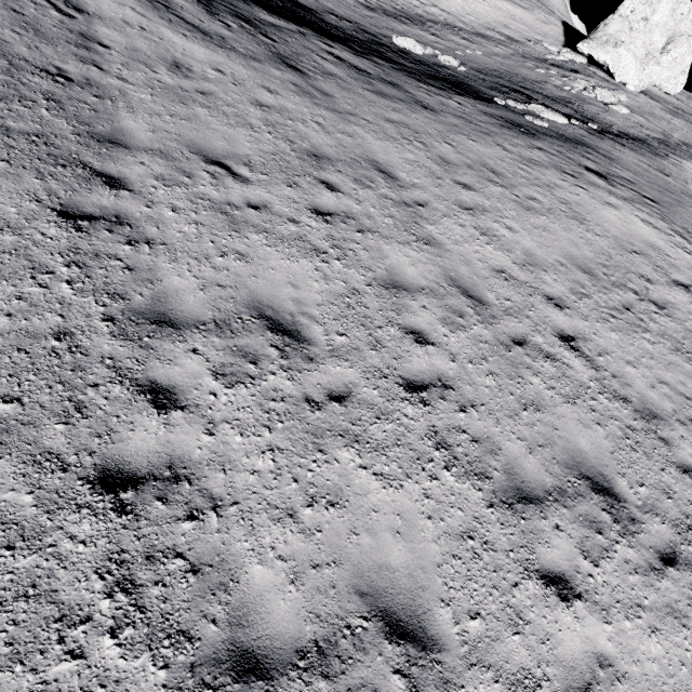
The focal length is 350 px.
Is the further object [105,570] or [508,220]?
[508,220]

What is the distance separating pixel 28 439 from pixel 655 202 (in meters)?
19.2

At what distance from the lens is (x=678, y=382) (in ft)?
25.8

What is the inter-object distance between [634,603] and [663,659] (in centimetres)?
63

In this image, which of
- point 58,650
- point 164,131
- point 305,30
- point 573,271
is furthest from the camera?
point 305,30

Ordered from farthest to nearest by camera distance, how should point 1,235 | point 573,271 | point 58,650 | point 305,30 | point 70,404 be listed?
point 305,30, point 573,271, point 1,235, point 70,404, point 58,650

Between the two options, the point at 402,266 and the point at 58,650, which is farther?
the point at 402,266

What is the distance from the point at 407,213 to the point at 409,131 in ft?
14.2

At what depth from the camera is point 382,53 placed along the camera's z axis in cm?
1638

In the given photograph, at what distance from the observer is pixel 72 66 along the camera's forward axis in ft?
23.7

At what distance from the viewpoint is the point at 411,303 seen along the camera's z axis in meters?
6.64

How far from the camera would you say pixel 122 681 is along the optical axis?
301cm

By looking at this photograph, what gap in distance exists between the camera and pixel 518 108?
16891 millimetres

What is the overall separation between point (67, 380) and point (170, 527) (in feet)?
6.92

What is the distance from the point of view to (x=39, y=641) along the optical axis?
297 cm

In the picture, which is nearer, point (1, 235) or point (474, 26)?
point (1, 235)

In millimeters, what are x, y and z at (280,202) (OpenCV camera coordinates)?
(-1320, -2892, 6984)

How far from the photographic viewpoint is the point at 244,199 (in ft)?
22.0

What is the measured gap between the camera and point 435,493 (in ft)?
15.8

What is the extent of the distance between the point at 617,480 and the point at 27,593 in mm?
8079

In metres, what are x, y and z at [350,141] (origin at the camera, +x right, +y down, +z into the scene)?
(0.13, -5.50, 9.28)

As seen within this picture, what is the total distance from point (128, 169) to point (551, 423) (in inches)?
348

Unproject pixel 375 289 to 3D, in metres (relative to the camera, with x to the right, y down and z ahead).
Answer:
(0.56, -1.07, 6.54)
